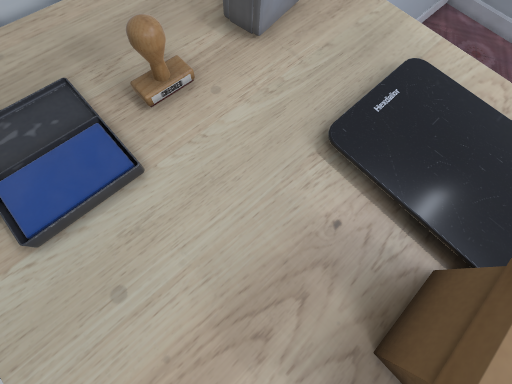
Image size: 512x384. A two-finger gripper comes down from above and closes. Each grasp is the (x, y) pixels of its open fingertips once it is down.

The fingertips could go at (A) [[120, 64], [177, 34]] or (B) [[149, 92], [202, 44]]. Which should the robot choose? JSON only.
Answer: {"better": "A", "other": "misses"}

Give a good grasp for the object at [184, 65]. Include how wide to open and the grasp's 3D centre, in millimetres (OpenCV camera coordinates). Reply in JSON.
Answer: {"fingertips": [[110, 56], [194, 50]], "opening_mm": 76, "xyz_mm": [-95, -129, 226]}

